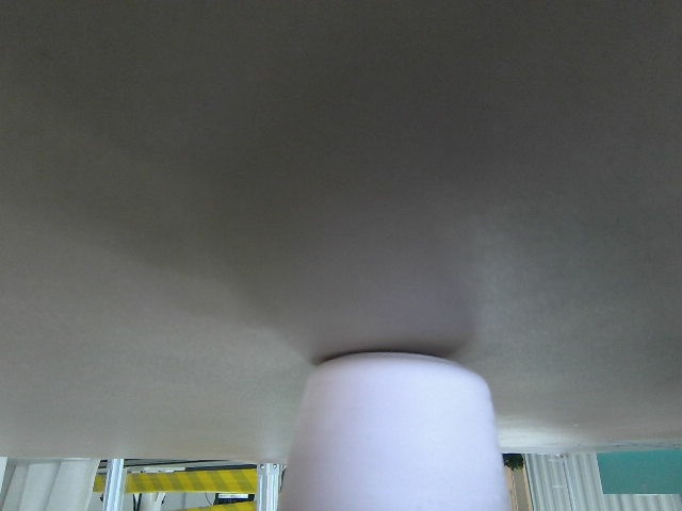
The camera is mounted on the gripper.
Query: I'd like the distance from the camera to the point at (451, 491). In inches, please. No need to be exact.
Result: 4 in
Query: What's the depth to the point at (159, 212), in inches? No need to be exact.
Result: 3 in
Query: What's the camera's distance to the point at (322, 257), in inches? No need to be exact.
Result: 3 in
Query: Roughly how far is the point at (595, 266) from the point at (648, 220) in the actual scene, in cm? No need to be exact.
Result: 2 cm
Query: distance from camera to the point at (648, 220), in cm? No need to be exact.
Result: 8 cm
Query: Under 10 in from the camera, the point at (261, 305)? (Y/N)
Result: Y
